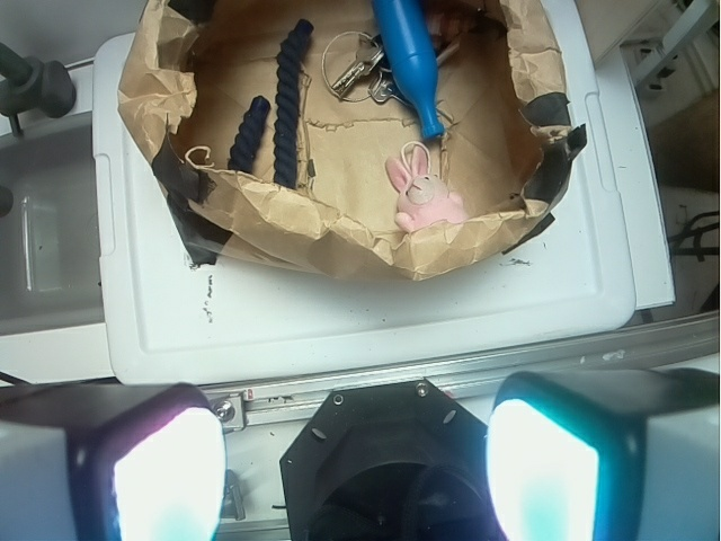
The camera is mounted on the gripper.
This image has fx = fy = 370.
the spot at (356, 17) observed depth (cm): 29
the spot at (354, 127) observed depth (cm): 29
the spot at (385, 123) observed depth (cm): 29
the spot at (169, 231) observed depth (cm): 30
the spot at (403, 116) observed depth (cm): 29
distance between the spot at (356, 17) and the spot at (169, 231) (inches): 9
